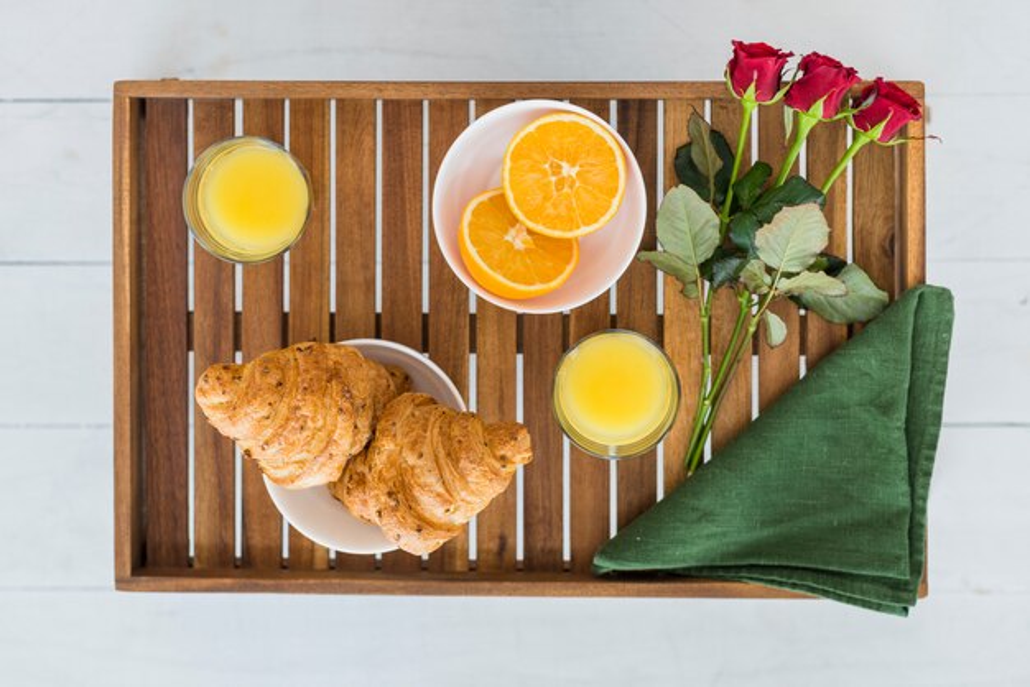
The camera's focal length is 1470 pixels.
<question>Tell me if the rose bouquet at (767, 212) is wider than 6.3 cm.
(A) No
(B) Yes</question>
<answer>(B) Yes</answer>
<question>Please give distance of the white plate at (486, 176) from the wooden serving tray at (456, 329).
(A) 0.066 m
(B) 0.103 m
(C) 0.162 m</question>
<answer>(B) 0.103 m</answer>
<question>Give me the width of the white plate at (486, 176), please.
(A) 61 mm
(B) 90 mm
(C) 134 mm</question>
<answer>(C) 134 mm</answer>
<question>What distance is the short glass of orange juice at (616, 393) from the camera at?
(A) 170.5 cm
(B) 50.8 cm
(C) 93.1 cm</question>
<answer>(C) 93.1 cm</answer>
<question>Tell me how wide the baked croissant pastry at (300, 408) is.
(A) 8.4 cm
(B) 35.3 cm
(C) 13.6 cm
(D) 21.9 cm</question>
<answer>(A) 8.4 cm</answer>
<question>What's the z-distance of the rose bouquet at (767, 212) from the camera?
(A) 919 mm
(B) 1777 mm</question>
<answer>(A) 919 mm</answer>
